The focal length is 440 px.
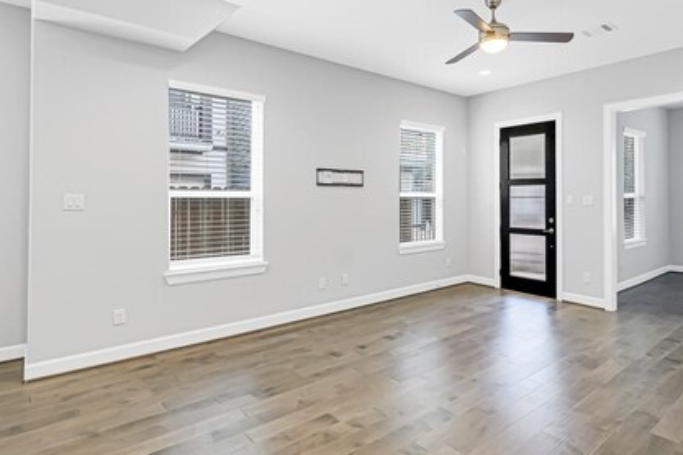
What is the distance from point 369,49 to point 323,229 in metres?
2.05

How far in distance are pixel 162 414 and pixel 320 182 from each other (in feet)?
9.04

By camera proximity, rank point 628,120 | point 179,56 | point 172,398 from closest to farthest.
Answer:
point 172,398 < point 179,56 < point 628,120

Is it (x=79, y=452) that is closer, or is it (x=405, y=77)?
(x=79, y=452)

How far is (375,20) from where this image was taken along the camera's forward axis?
150 inches

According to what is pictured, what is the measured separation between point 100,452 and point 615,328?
14.1 feet

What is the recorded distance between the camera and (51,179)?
3722 millimetres

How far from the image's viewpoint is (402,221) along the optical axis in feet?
19.7

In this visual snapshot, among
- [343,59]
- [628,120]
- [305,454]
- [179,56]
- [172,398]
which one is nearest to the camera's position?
[305,454]

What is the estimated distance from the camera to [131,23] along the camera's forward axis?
3498mm

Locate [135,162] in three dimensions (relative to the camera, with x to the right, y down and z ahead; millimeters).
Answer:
(-1692, -570, 4036)

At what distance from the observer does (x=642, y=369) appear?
3178 mm

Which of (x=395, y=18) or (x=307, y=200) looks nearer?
(x=395, y=18)

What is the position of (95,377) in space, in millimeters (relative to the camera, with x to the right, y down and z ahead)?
(-1774, 1092, 3742)

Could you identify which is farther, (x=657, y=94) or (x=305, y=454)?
(x=657, y=94)

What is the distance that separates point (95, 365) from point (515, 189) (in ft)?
16.6

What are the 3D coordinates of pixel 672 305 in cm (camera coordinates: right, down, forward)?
(404, 96, 488)

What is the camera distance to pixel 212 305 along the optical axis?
4.48 meters

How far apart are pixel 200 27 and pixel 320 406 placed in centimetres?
304

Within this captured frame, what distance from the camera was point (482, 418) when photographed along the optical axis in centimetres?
267

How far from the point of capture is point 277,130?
15.5 feet

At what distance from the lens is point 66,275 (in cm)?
382

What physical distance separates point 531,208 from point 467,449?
414 cm
